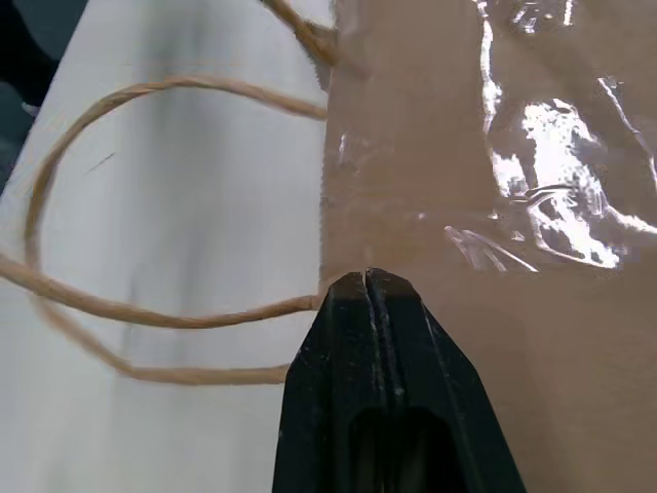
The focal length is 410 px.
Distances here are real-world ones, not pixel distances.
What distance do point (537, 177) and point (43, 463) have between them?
0.20 meters

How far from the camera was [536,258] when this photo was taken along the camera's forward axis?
0.12 metres

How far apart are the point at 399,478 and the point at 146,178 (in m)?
0.18

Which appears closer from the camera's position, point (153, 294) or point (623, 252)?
point (623, 252)

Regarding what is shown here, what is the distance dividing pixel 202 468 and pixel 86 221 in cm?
12.1

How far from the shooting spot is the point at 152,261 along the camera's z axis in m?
0.18

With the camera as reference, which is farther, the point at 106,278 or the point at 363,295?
the point at 106,278

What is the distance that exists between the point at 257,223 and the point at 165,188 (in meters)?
0.05

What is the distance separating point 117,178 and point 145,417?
0.371 ft

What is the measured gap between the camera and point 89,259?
180mm

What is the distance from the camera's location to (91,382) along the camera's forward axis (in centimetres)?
15.9

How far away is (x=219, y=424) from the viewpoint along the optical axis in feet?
0.51

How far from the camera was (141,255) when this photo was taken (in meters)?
0.18

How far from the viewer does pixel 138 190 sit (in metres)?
0.20

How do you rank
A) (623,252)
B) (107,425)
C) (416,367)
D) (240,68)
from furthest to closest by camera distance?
(240,68)
(107,425)
(623,252)
(416,367)

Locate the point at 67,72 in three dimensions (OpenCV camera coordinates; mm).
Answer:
(-143, -98, 225)

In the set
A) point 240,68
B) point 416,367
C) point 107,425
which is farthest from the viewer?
point 240,68

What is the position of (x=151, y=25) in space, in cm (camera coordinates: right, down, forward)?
(-10.4, -13.5, 24.5)

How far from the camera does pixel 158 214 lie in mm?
193

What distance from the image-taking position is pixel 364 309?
0.238 ft

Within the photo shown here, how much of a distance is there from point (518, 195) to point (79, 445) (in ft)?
0.59

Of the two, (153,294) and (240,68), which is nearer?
(153,294)

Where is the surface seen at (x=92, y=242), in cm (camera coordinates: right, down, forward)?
(-10.4, -0.1, 18.3)
